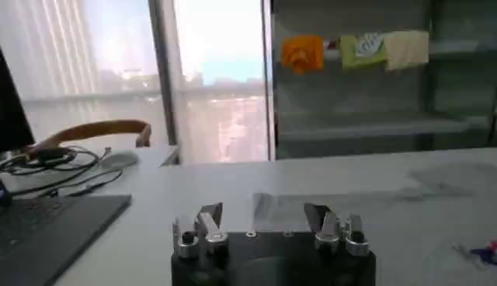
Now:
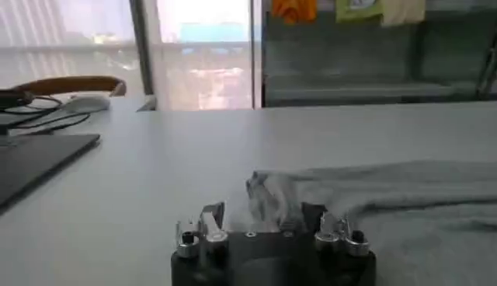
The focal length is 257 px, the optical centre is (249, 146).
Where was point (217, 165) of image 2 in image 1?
[230, 227]
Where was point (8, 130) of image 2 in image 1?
[59, 190]
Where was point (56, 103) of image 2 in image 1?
[93, 157]
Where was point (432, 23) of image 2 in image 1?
[440, 62]
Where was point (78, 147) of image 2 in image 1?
[115, 209]
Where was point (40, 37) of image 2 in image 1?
[78, 85]
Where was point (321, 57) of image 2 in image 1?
[333, 97]
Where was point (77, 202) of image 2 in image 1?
[116, 265]
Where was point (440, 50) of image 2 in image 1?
[451, 86]
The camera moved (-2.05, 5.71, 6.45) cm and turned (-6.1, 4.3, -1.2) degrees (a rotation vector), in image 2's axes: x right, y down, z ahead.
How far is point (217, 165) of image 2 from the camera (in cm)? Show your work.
Match in image 1: (230, 227)
Lens distortion: small
With the camera's turn undone = (230, 227) rotated by (6.1, -4.3, 1.2) degrees = (210, 198)
Shift in y = 198 - 165 = 33 px
Pixels from centre = 198 - 146 = 52 px
Depth = (focal length × move down - pixels from centre × move ahead) / shift = (257 × 5.71 - 52 × 6.45) / 33 = (1467.47 - 335.4) / 33 = 1132.07 / 33 = 34.3 cm
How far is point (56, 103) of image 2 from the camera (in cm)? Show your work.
Match in image 1: (93, 157)
Lens distortion: small
With the camera's turn undone = (93, 157) rotated by (6.1, -4.3, 1.2) degrees = (65, 126)
Shift in y = 126 - 103 = 23 px
Pixels from centre = 126 - 146 = -20 px
Depth = (focal length × move down - pixels from centre × move ahead) / shift = (257 × 5.71 - (-20) × 6.45) / 23 = (1467.47 - (-129)) / 23 = 1596.47 / 23 = 69.4 cm
